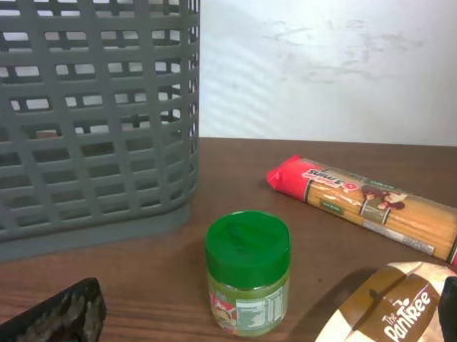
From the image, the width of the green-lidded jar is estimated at 61 millimeters.
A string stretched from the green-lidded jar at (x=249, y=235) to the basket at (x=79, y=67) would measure 189 millimeters.
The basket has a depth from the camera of 253 millimeters.
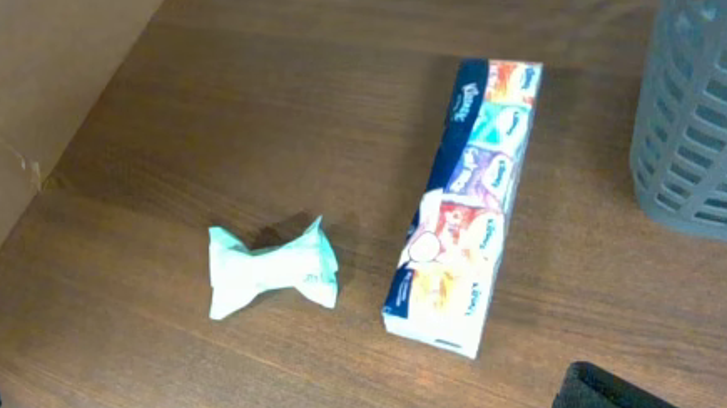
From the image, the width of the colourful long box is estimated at 68 millimeters.
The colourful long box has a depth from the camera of 407 millimeters.
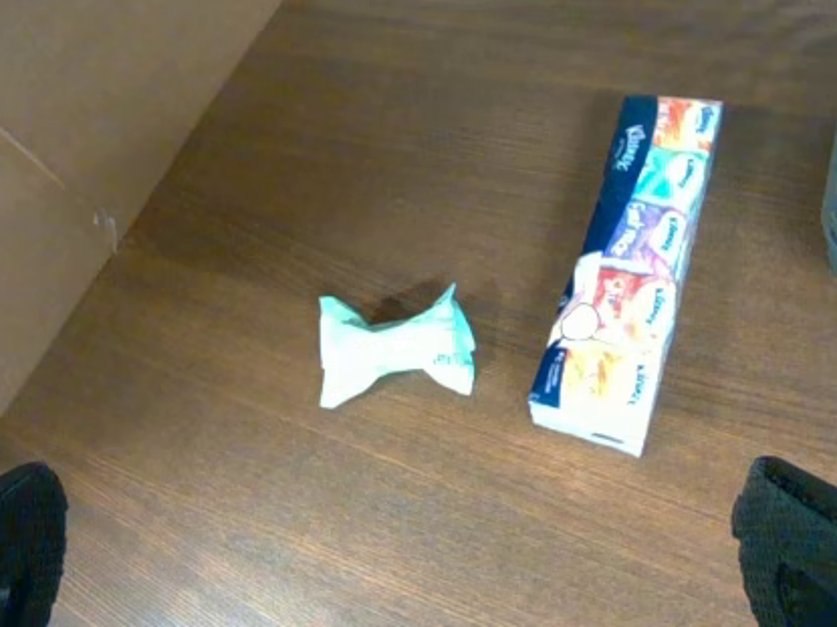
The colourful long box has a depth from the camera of 405 millimeters.
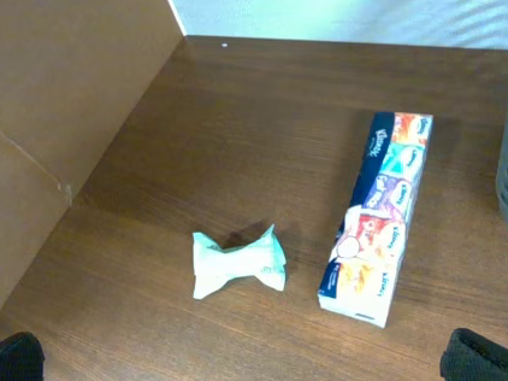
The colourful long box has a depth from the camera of 424 millimeters.
